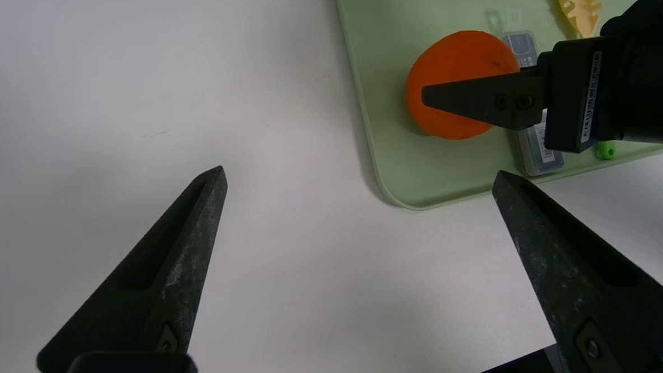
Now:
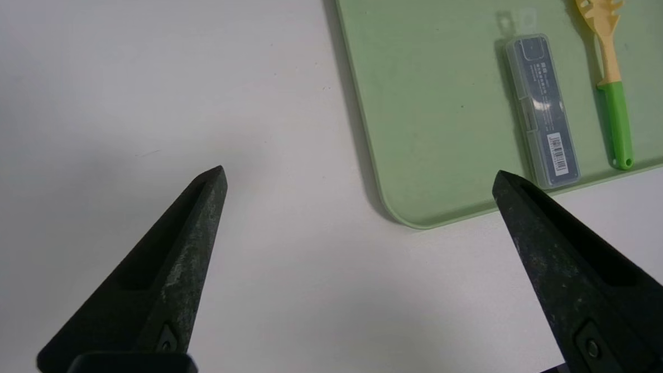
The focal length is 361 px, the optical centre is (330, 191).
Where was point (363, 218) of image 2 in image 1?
[362, 201]
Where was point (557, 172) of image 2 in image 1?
[544, 159]
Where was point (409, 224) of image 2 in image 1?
[406, 206]
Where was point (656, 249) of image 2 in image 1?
[637, 235]
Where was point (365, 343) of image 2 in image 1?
[364, 322]
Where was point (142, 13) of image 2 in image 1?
[151, 3]
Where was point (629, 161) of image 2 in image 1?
[612, 151]
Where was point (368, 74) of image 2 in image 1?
[366, 65]
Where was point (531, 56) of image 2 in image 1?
[518, 50]
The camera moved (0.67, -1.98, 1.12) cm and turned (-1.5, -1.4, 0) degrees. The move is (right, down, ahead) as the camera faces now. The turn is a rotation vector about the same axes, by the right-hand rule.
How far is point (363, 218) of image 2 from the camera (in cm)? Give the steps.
Match in image 1: (362, 201)
Lens distortion: small
With the camera's turn undone = (362, 201) rotated by (1.5, 1.4, 0) degrees = (371, 192)
Parallax in y = 192 − 218 = -26 px
Pixels from centre = 192 − 191 = 1 px
Depth = (focal length × move down − pixels from centre × move ahead) / parallax = (361 × (-1.98) − 1 × 1.12) / (-26) = (-714.78 − 1.12) / (-26) = -715.9 / (-26) = 27.5 cm
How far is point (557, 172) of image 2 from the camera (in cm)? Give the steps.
Match in image 1: (544, 159)
Lens distortion: small
With the camera's turn undone = (544, 159) rotated by (1.5, 1.4, 0) degrees = (557, 149)
Parallax in y = 149 − 172 = -23 px
Pixels from centre = 149 − 191 = -42 px
Depth = (focal length × move down − pixels from centre × move ahead) / parallax = (361 × (-1.98) − (-42) × 1.12) / (-23) = (-714.78 − (-47.04)) / (-23) = -667.74 / (-23) = 29.0 cm
